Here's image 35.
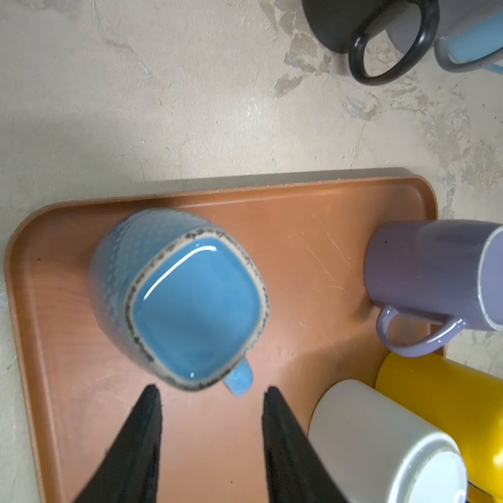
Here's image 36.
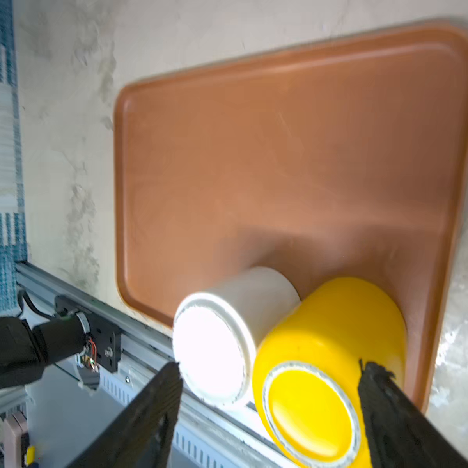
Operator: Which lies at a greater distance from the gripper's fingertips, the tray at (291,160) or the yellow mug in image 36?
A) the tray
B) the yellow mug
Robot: A) the tray
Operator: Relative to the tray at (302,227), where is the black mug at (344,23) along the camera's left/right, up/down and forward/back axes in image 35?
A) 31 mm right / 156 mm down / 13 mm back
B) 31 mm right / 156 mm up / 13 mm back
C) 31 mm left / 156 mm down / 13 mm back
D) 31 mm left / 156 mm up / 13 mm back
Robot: B) 31 mm right / 156 mm up / 13 mm back
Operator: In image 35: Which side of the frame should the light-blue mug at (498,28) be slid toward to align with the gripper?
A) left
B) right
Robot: A) left
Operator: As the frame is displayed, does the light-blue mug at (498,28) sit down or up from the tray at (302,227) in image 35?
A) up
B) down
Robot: A) up
